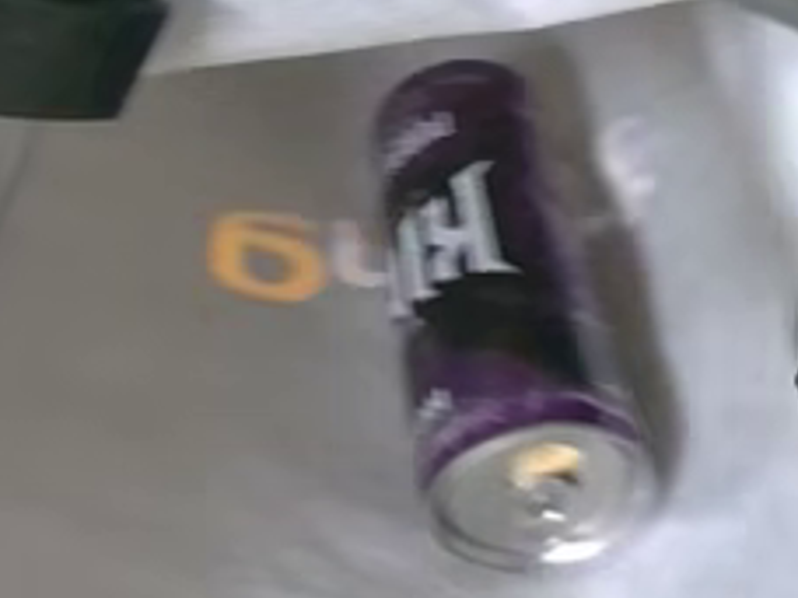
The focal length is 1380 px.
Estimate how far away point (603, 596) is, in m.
0.341
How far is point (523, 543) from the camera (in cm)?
34.3
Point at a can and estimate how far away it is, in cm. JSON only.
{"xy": [537, 473], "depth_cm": 32.9}
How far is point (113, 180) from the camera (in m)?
0.453
